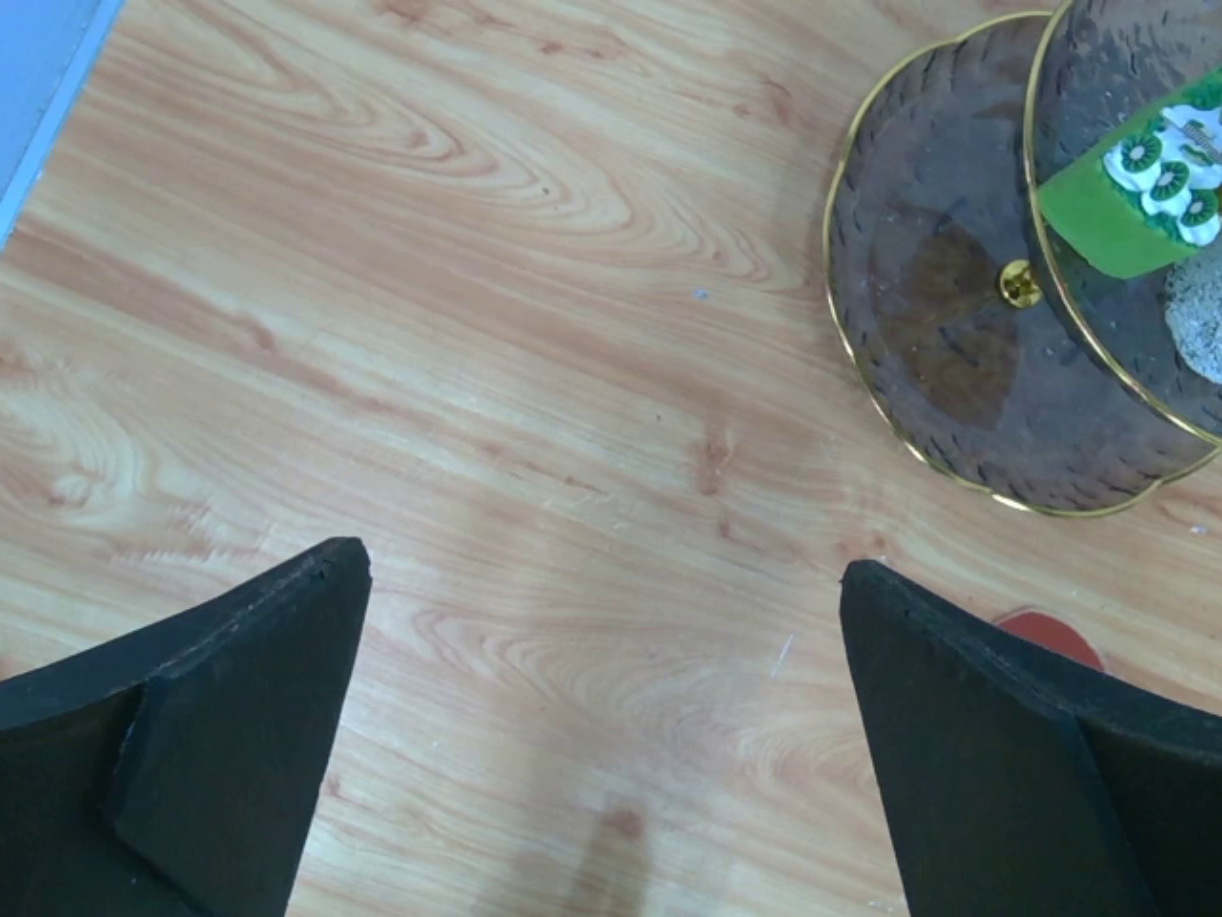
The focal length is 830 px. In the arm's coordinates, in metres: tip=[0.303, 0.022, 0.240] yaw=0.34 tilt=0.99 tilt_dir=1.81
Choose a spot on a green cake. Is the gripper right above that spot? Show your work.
Green cake: pixel (1129, 205)
Going straight down, the gripper lands at: (529, 561)
Error right in the image ≈ 0.182 m
Error up in the image ≈ 0.119 m
Image right, in the arm's axes = (cos(yaw), sin(yaw)) = (cos(0.34), sin(0.34)) = (0.943, 0.333)
Image up, in the arm's axes = (-sin(yaw), cos(yaw)) = (-0.333, 0.943)
Move = error right * image right + error up * image up = 0.182 * (0.943, 0.333) + 0.119 * (-0.333, 0.943) = (0.132, 0.173) m
Goal = tip + move = (0.303, 0.022) + (0.132, 0.173) = (0.435, 0.195) m
Length of the move = sqrt(0.132^2 + 0.173^2) = 0.218 m
Lined up (within 0.02 m)? 0.218 >= 0.02, so no
